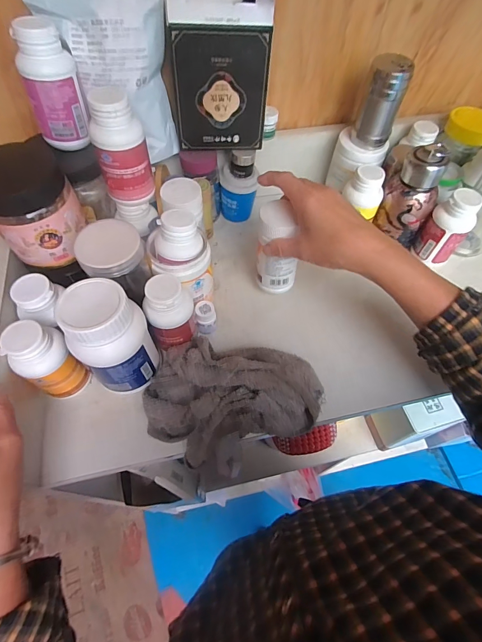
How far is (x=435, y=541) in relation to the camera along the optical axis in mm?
229

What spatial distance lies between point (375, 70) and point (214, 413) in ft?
1.460

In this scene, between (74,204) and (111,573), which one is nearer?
(74,204)

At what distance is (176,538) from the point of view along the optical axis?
1.220m

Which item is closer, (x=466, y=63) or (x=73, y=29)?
(x=73, y=29)

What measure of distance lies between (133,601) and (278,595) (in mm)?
1224

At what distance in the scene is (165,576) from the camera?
1.178 metres

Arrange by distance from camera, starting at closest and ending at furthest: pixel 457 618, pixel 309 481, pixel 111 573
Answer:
pixel 457 618, pixel 309 481, pixel 111 573

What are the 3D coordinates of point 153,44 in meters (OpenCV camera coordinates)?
(-0.092, -0.294, 0.368)

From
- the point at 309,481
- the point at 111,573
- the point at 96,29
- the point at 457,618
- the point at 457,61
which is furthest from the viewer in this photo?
the point at 111,573

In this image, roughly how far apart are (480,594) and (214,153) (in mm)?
503

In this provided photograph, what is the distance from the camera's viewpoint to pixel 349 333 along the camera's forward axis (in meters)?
0.458

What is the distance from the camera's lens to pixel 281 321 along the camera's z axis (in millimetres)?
468

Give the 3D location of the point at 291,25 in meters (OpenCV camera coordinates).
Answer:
(0.060, -0.353, 0.410)

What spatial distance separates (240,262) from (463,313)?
308mm

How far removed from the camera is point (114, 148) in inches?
13.73

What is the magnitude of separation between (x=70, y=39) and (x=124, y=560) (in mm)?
1442

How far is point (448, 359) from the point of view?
324 mm

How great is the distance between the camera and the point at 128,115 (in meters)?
0.342

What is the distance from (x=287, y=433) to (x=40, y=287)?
298 mm

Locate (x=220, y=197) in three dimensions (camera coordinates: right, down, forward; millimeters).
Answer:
(-31, -189, 527)

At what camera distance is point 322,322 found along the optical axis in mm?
468

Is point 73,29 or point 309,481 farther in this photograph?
point 309,481
